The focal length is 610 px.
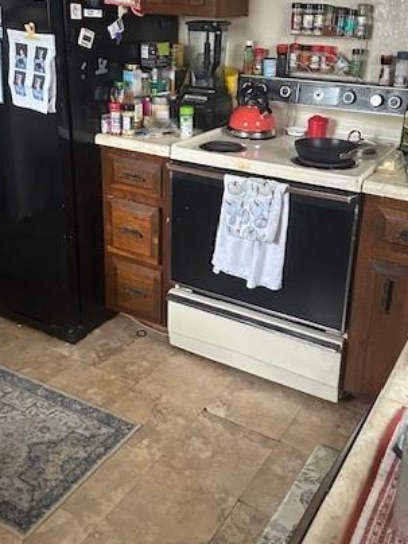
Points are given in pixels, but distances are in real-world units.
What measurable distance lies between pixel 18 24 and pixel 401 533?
2.25 metres

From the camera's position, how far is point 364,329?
2.31 metres

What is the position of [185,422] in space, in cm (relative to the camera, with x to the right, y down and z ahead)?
(-7, 56, 238)

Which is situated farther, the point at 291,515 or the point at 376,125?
the point at 376,125

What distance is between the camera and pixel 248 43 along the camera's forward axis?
2.73 meters

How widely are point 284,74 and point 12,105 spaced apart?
119 cm

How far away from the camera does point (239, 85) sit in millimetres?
2745

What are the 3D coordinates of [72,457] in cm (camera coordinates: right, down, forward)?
(-46, 63, 219)

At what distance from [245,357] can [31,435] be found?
886mm

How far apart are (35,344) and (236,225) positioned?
1.15 m

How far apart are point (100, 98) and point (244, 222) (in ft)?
2.81

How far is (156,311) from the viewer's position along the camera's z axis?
2841 millimetres

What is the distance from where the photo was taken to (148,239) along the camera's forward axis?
2702 millimetres

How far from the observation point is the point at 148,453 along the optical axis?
2.22m

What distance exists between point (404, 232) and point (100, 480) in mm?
1325

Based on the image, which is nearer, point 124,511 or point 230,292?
point 124,511

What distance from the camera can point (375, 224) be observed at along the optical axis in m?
2.14

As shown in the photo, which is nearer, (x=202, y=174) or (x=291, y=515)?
(x=291, y=515)

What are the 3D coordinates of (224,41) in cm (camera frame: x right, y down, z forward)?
(9, -109, 278)

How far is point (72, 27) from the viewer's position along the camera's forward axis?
2.31 meters

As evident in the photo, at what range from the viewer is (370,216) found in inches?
84.0
